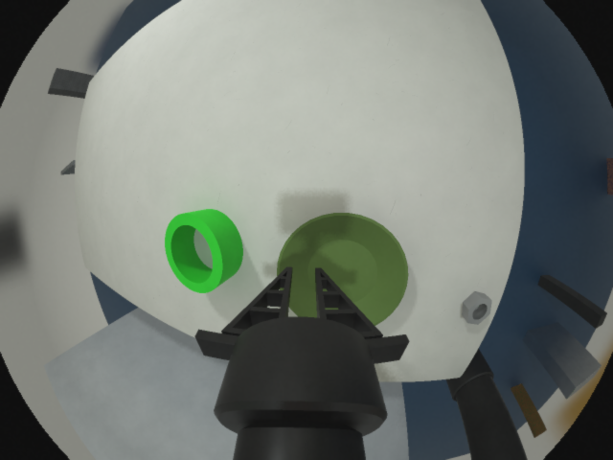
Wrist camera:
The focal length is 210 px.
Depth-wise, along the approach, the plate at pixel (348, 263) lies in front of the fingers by six centimetres.
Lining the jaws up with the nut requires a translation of twenty-four centimetres to the right and nine centimetres down.
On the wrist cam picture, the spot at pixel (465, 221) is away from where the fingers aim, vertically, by three centimetres up.
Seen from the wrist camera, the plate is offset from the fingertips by five centimetres to the right.
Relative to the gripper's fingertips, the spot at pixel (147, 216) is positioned twenty-nine centimetres to the left, one centimetre up and fifteen centimetres forward.
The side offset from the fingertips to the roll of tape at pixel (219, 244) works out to nine centimetres to the left.
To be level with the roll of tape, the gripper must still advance six centimetres.
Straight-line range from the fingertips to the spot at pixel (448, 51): thirty-two centimetres.
